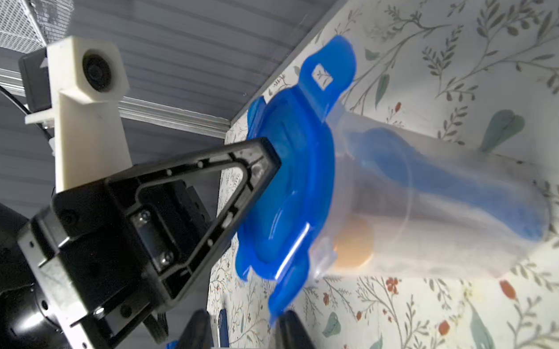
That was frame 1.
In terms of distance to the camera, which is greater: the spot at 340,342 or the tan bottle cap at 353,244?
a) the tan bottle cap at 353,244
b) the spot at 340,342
b
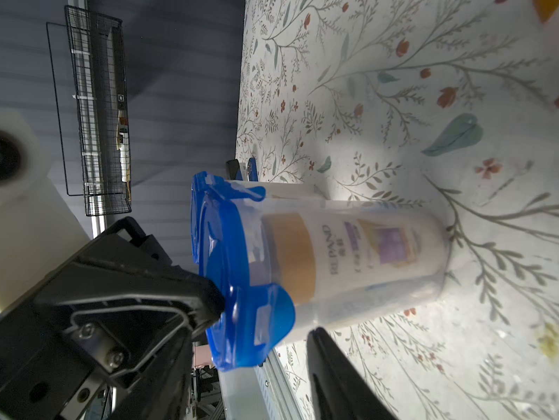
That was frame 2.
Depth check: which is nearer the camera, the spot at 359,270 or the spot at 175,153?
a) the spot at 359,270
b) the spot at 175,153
a
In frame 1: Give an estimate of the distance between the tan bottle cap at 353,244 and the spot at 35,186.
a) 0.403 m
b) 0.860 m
b
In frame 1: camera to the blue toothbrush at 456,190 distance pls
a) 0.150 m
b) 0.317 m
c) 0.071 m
a
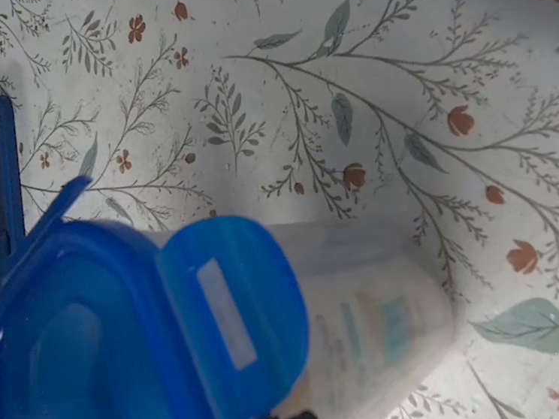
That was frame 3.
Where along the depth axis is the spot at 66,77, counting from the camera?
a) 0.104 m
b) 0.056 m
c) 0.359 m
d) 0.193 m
c
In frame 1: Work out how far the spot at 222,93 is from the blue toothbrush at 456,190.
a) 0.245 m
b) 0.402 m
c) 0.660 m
c
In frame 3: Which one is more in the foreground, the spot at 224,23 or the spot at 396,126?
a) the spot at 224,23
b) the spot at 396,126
b
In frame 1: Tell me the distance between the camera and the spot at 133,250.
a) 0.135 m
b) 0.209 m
a
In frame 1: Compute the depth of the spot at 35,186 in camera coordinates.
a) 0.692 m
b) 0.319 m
a
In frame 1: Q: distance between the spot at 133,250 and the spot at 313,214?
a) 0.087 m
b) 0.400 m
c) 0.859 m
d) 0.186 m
a
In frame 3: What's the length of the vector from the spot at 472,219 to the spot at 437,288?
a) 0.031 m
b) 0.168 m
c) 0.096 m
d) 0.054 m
a
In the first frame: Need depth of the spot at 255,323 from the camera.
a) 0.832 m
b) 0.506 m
b
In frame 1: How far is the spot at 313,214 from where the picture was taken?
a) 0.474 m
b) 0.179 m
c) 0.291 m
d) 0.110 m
d
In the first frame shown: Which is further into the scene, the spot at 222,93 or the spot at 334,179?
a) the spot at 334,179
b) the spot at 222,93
b
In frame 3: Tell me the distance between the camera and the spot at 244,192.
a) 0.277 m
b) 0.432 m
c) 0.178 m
a
